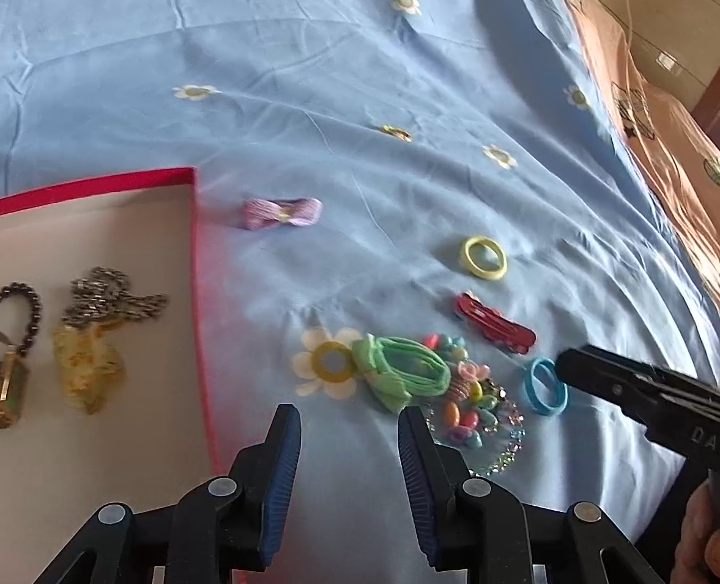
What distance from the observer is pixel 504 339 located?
22.8cm

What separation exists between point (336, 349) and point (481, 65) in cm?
52.6

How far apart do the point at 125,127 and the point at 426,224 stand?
10.73 inches

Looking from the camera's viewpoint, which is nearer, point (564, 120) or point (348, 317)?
point (348, 317)

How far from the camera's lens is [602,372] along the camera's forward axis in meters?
0.15

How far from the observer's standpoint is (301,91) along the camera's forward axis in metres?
0.35

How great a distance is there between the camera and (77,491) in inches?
4.67

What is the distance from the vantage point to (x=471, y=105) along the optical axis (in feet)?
1.58

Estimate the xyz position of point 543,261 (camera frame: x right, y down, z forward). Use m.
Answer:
(0.158, -0.028, 0.298)

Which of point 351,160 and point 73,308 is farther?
point 351,160

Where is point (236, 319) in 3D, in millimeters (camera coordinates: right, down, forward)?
(-67, 14, 198)

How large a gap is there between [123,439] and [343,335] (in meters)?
0.13

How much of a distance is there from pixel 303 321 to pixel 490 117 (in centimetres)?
46.2

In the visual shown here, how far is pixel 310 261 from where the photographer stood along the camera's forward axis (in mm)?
234

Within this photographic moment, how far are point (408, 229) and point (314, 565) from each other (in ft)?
0.73

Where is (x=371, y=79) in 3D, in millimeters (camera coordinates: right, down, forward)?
(15, -262, 411)

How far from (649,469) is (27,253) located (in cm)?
47.0

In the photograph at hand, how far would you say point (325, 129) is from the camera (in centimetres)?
31.2

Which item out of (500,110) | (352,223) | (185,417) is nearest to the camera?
(185,417)

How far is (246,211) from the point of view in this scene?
0.23 m

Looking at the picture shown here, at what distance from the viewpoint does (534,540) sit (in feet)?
0.20

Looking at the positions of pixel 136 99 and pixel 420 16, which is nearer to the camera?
pixel 136 99

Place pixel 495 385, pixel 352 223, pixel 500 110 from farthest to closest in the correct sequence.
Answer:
pixel 500 110
pixel 352 223
pixel 495 385
